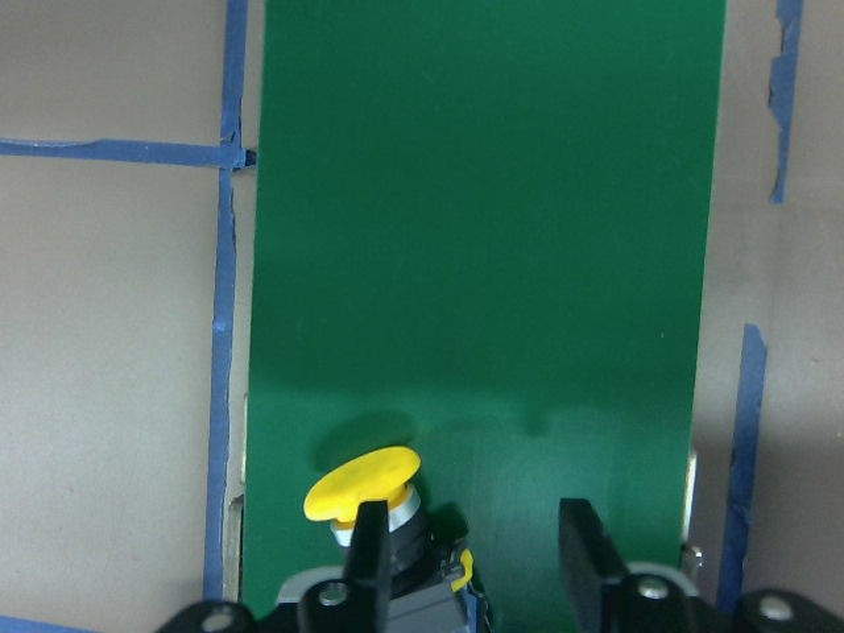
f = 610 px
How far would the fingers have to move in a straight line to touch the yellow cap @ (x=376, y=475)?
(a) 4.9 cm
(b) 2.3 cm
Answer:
(a)
